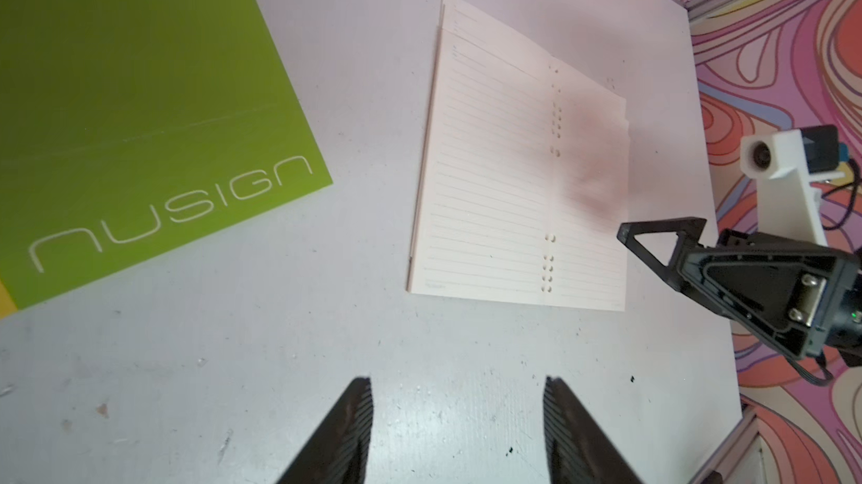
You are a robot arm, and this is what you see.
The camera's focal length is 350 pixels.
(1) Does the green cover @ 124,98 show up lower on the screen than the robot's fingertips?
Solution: Nope.
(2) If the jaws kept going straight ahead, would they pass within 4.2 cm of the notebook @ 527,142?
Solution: nope
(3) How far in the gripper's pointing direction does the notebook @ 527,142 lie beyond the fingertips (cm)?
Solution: The notebook @ 527,142 is 28.0 cm ahead.
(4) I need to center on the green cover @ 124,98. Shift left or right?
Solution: Easy: left.
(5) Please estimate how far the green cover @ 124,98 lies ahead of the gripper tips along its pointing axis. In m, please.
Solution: 0.106 m in the pointing direction.
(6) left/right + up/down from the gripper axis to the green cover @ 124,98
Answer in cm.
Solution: It's 15.6 cm left and 5.4 cm up in the gripper's frame.
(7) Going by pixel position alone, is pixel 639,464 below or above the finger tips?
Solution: Pixel 639,464 appears below the finger tips in the shot.
